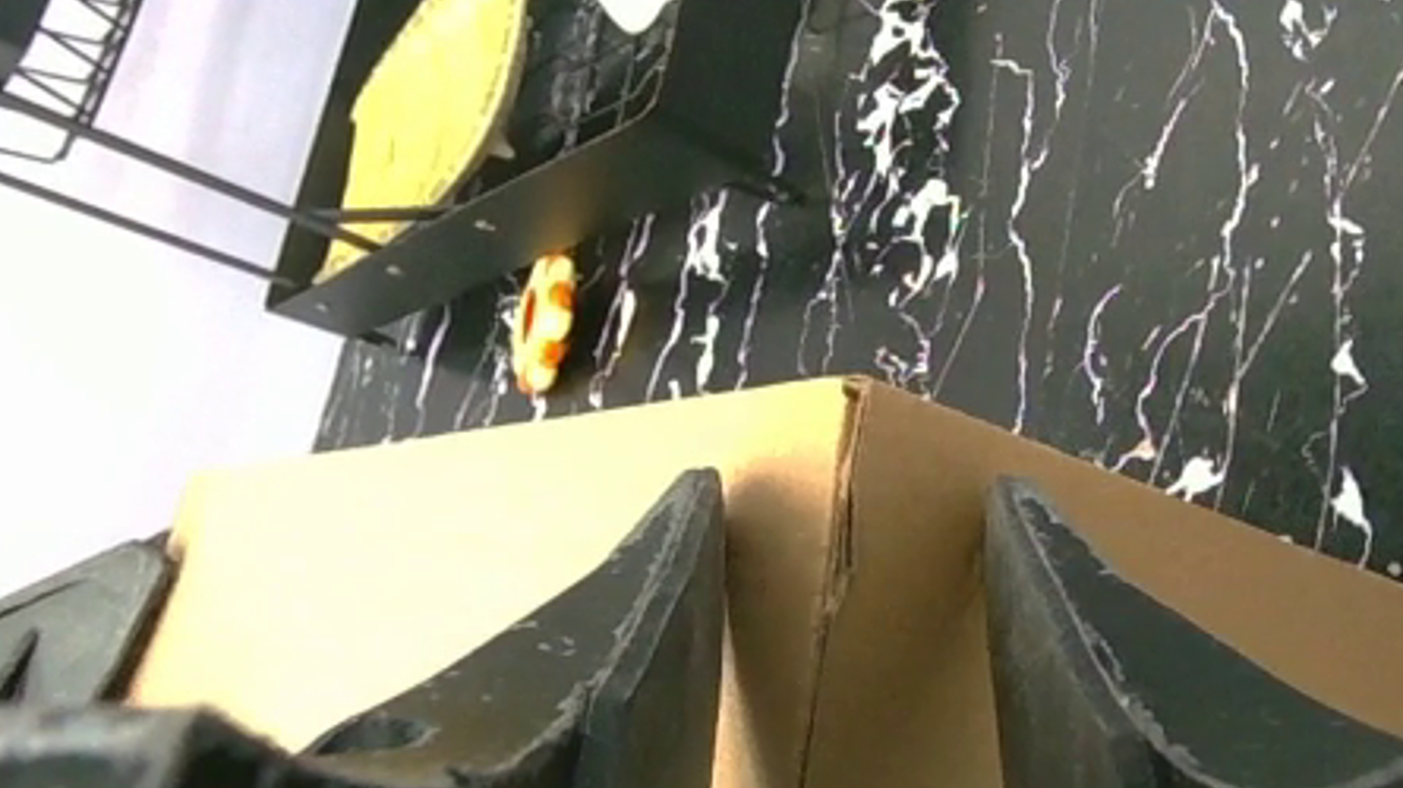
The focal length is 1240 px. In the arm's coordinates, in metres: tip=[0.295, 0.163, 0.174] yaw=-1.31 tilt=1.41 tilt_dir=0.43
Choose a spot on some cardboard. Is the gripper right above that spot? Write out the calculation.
Cardboard: pixel (345, 568)
Where the gripper would land: (858, 505)
Gap right in the picture ≈ -0.118 m
Gap up in the picture ≈ 0.014 m, after correcting for the viewing angle (in raw pixels, the point is below the landing spot)
Picture right, in the arm's axes = (cos(yaw), sin(yaw)) = (cos(-1.31), sin(-1.31)) = (0.258, -0.966)
Picture up, in the arm's axes = (-sin(yaw), cos(yaw)) = (0.966, 0.258)
Move = gap right · picture right + gap up · picture up = -0.118 · (0.258, -0.966) + 0.014 · (0.966, 0.258) = (-0.017, 0.118) m
Target = tip + move = (0.295, 0.163) + (-0.017, 0.118) = (0.278, 0.281) m
Length of the move = √((-0.017)² + 0.118²) = 0.119 m
Lined up (within 0.02 m)? 0.119 ≥ 0.02, so no
